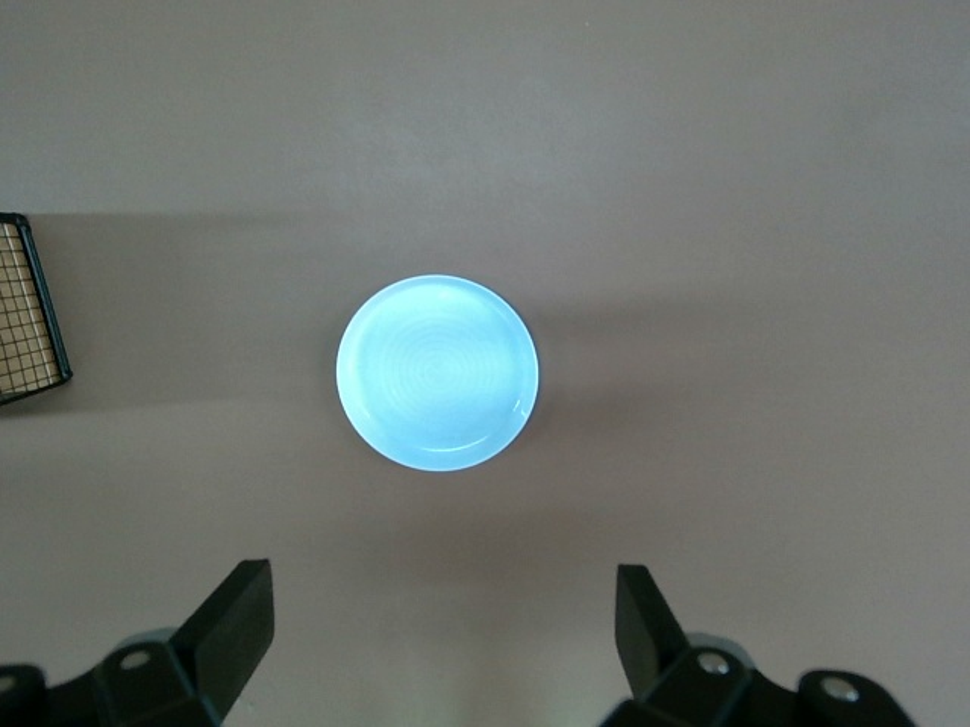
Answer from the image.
side-to-side offset of the plate seen at (435, 356) from fingertips
Give it in cm. Leave out the unit. Count right as positive. -3.6
How far past the fingertips, in the pointing direction, is the plate seen at (435, 356)? Give it in cm. Leave out the unit. 39.7
In the picture from the camera on the wrist, what's the up/down difference between the plate seen at (435, 356) and the gripper's direction line? Give it in cm. Leave out the unit. Use signs: + is up. +2.3
